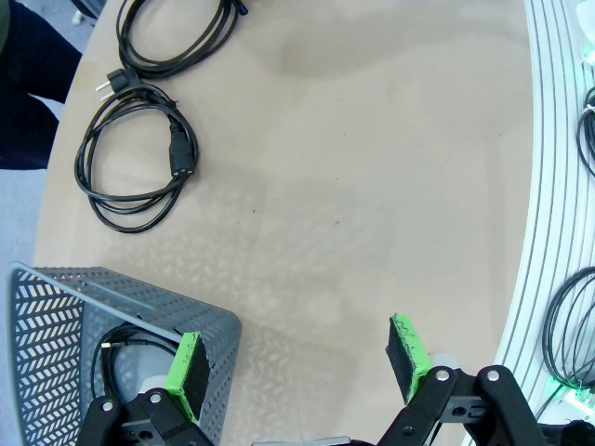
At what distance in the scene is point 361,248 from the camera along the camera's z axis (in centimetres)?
32.6

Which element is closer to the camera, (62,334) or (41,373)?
(41,373)

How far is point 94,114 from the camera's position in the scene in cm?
36.0

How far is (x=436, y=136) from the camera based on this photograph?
12.60 inches

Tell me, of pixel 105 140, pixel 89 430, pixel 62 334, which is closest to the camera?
pixel 89 430

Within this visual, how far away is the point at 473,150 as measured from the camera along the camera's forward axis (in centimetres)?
31.6

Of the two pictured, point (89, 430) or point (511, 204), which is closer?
point (89, 430)

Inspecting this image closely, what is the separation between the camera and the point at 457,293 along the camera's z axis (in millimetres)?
315

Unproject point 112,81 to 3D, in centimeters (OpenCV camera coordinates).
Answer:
(-21.6, -17.1, 32.7)

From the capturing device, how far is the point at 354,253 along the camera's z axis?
326 mm

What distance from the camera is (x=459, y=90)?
1.042 ft

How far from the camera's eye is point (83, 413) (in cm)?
35.1

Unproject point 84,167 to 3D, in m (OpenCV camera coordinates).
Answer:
(-0.259, -0.073, 0.349)

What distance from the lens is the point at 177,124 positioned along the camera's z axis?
325 millimetres

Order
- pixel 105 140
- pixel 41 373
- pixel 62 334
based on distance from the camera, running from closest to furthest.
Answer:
pixel 41 373
pixel 62 334
pixel 105 140

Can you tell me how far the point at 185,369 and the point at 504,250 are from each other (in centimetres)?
33.3

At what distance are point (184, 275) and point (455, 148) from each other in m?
0.315

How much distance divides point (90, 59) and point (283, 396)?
19.62 inches

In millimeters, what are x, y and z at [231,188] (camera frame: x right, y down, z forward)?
(-67, -40, 340)

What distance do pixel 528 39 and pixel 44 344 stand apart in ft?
2.260

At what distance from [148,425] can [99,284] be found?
23.3 centimetres

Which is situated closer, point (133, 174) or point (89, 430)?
point (89, 430)

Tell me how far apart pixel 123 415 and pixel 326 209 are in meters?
0.273
